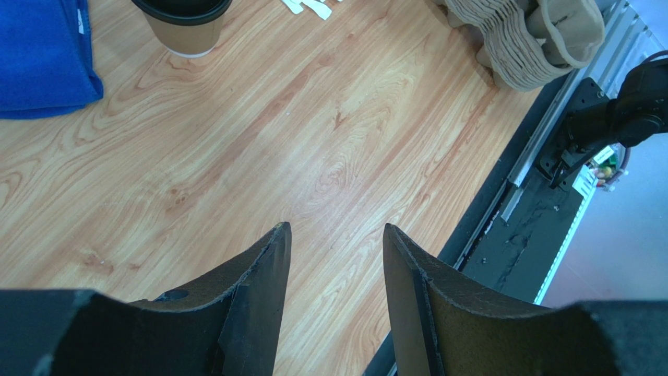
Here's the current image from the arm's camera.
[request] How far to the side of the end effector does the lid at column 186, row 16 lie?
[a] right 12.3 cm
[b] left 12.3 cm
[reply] b
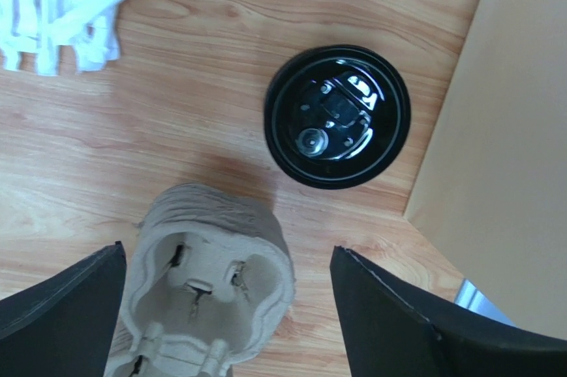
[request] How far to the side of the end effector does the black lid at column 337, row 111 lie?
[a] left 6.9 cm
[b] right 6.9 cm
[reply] b
